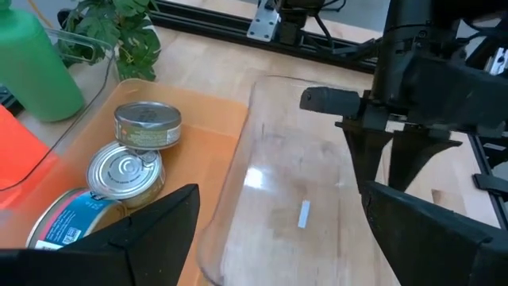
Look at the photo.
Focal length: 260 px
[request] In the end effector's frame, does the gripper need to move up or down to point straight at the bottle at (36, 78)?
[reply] It's up.
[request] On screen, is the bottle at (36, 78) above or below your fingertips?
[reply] In the image, the bottle at (36, 78) is above the fingertips.
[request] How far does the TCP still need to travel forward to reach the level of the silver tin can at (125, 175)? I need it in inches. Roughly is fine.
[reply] Close to 7 in.
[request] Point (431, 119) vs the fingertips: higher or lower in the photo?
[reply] In the photo, point (431, 119) appears higher than the fingertips.
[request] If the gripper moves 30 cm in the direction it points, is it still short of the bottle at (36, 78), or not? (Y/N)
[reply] N.
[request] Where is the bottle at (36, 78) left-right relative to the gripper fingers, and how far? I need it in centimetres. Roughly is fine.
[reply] It's 28 cm left.
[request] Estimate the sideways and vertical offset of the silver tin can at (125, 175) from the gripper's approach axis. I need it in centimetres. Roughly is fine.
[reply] It's 17 cm left and 8 cm down.
